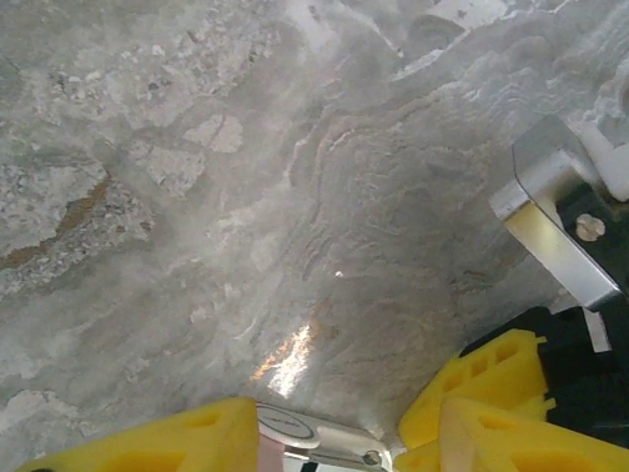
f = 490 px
Report the depth value at the surface at (316, 66). (Unit: centimetres) -> Close to 16 cm.
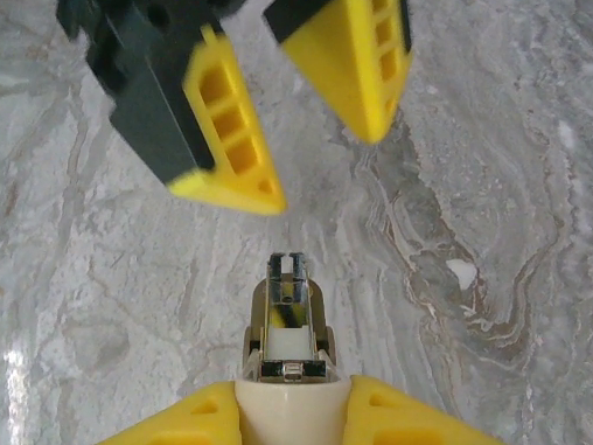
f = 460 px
Report the depth value at the surface at (579, 182). (Unit: centimetres) -> Close to 35 cm.
